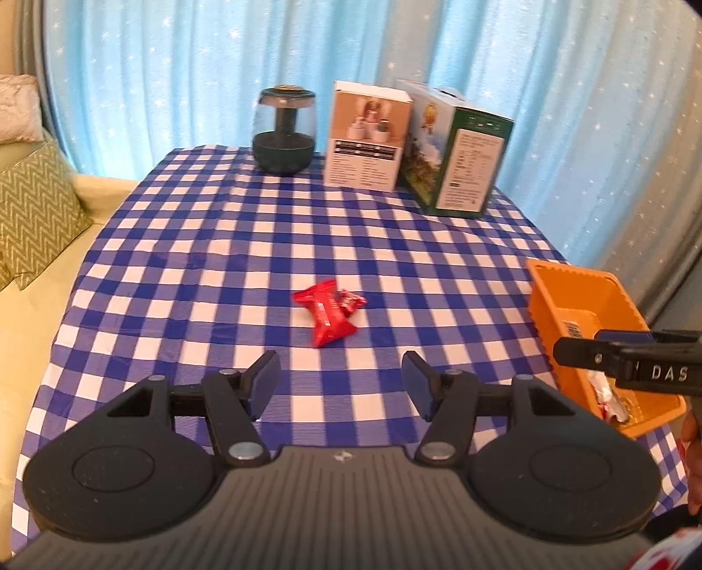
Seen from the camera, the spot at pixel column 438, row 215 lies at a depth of 560 mm.
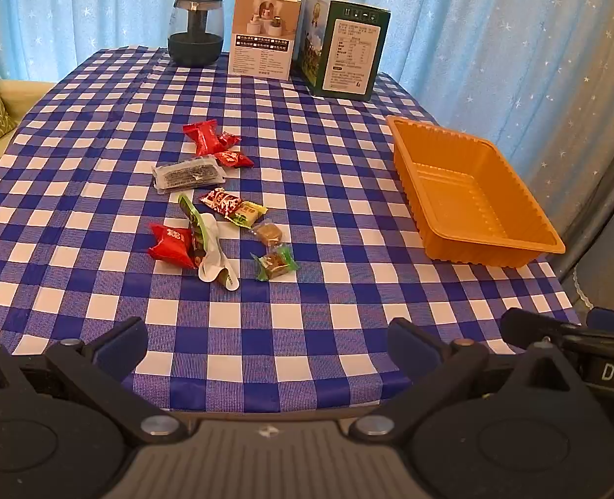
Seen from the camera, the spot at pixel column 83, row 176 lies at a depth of 398 mm.
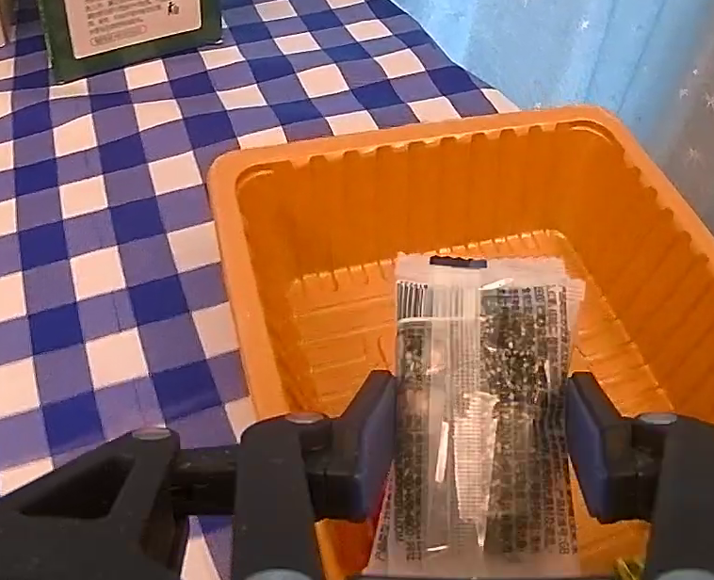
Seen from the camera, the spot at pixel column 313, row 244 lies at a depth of 342 mm.
